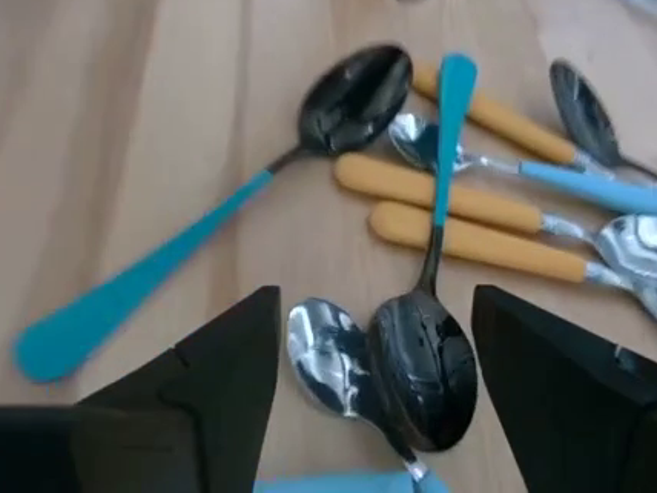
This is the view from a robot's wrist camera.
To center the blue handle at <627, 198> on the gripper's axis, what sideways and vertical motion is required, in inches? 5.4 in to the right and 0.8 in down
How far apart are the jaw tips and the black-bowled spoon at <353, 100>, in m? 0.135 m
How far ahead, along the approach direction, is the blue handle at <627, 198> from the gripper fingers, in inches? 5.3 in
